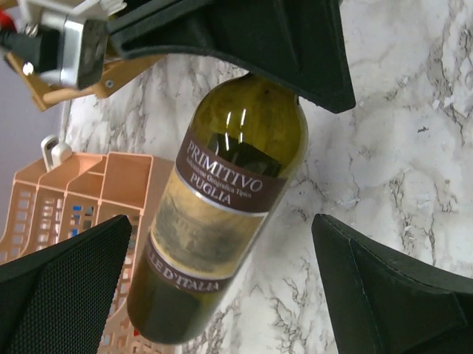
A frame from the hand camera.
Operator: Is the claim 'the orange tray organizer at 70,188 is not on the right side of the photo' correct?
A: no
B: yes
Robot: B
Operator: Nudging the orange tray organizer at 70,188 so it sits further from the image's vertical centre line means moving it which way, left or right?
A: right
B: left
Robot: B
